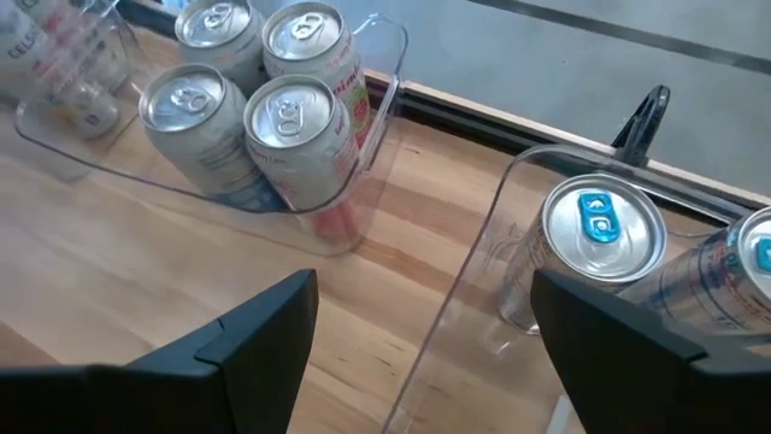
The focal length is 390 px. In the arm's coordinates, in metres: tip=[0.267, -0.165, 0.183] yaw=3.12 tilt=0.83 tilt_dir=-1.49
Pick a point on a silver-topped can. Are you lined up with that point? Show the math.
Silver-topped can: pixel (304, 151)
Where the gripper would land if lowered vertically: (435, 363)
Error right in the picture ≈ -0.068 m
Error up in the picture ≈ 0.099 m
Picture right, in the arm's axes = (cos(yaw), sin(yaw)) = (cos(3.12), sin(3.12)) = (-1.000, 0.022)
Picture up, in the arm's axes = (-sin(yaw), cos(yaw)) = (-0.022, -1.000)
Move = error right · picture right + error up · picture up = -0.068 · (-1.000, 0.022) + 0.099 · (-0.022, -1.000) = (0.066, -0.100) m
Target = tip + move = (0.267, -0.165) + (0.066, -0.100) = (0.333, -0.265) m
Distance to move = √(0.066² + (-0.100)²) = 0.120 m
Lined up (within 0.02 m)? 0.120 ≥ 0.02, so no
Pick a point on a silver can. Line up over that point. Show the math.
Silver can: pixel (595, 236)
Where the gripper would land if lowered vertically: (435, 363)
Error right in the picture ≈ 0.072 m
Error up in the picture ≈ 0.037 m
Picture right, in the arm's axes = (cos(yaw), sin(yaw)) = (cos(3.12), sin(3.12)) = (-1.000, 0.022)
Picture up, in the arm's axes = (-sin(yaw), cos(yaw)) = (-0.022, -1.000)
Move = error right · picture right + error up · picture up = 0.072 · (-1.000, 0.022) + 0.037 · (-0.022, -1.000) = (-0.073, -0.035) m
Target = tip + move = (0.267, -0.165) + (-0.073, -0.035) = (0.194, -0.200) m
Distance to move = √((-0.073)² + (-0.035)²) = 0.081 m
Already lined up (within 0.02 m)? 0.081 ≥ 0.02, so no
